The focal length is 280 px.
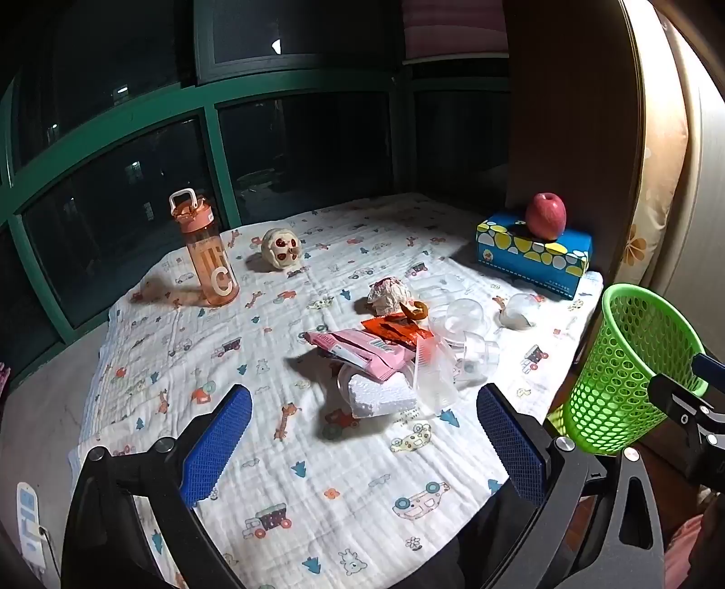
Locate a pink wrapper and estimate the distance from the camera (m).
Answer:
(362,351), 0.318 m

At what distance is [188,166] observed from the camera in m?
0.528

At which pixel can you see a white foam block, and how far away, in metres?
(380, 399), 0.252 metres

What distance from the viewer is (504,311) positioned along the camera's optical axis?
39.5 centimetres

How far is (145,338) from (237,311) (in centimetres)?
22.0

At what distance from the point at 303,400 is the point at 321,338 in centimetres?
7.9

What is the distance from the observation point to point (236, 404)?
3.87 inches

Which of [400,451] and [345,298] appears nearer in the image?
[400,451]

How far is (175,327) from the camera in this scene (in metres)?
0.456

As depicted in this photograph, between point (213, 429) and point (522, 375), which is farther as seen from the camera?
point (522, 375)

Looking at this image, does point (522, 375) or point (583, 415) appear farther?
point (583, 415)

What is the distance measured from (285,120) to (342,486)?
0.802 meters

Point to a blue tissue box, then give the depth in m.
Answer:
[535, 253], 0.412 m

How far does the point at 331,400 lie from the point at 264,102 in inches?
28.27

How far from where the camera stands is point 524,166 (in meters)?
0.482

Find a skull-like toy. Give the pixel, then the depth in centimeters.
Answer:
(281, 249), 54.6 centimeters

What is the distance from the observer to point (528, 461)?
64 mm

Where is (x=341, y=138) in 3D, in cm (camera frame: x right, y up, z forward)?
(-6.1, 51.5, 73.6)

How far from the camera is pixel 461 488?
0.211 metres

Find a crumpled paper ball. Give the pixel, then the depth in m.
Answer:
(389,295), 0.414 m

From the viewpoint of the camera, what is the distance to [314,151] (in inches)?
27.94

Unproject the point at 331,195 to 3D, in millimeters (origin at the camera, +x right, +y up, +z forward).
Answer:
(-96, 352, 816)

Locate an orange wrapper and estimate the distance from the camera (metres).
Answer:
[399,333], 0.360 metres
